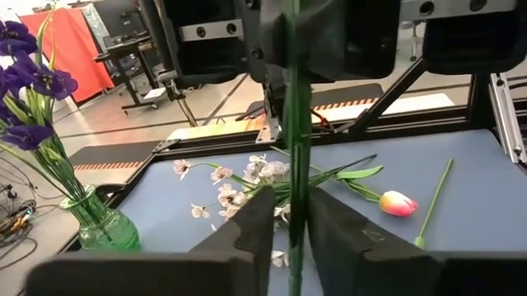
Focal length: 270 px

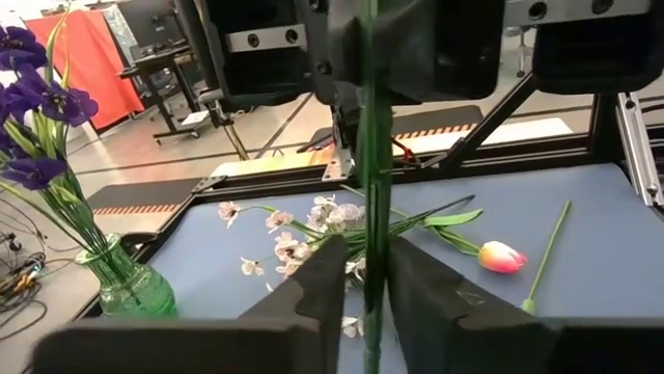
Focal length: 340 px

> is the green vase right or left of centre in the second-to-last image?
left
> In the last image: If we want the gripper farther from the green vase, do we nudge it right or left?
right
